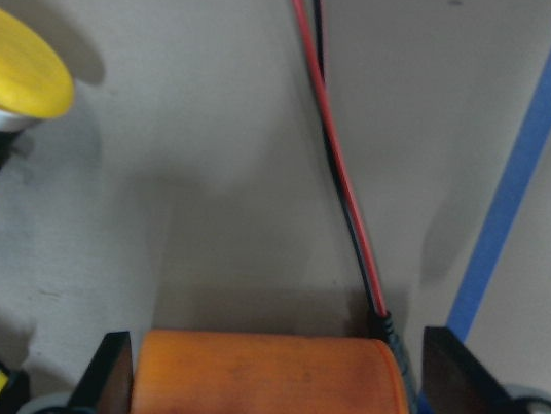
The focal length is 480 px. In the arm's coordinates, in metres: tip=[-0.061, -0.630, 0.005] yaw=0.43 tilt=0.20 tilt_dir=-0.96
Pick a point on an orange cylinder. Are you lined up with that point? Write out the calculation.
Orange cylinder: at (265, 373)
Spot straight below the gripper: (273, 339)
Gap right in the image ≈ -0.005 m
Gap up in the image ≈ 0.002 m
Image right, in the arm's axes = (cos(yaw), sin(yaw)) = (cos(0.43), sin(0.43)) = (0.909, 0.417)
Image up, in the arm's axes = (-sin(yaw), cos(yaw)) = (-0.417, 0.909)
Move = gap right · image right + gap up · image up = -0.005 · (0.909, 0.417) + 0.002 · (-0.417, 0.909) = (-0.005, 0.000) m
New position = tip + move = (-0.061, -0.630) + (-0.005, 0.000) = (-0.066, -0.630) m
Length of the move = √((-0.005)² + 0.000²) = 0.005 m
Lined up (within 0.02 m)? 0.005 < 0.02, so yes
